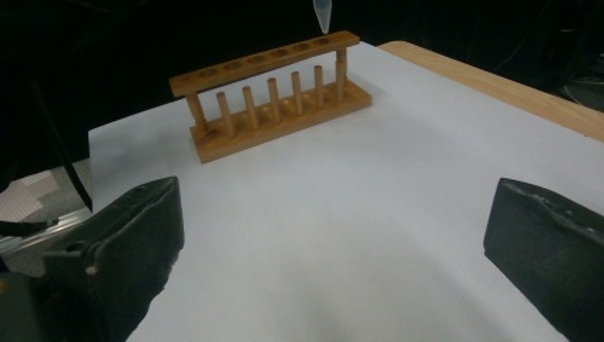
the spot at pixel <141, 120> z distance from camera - 0.465 m
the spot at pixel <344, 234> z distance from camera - 0.276 m
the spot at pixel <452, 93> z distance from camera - 0.432 m
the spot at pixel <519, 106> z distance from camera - 0.425 m
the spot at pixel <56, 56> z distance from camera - 0.306 m
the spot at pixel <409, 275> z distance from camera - 0.240 m
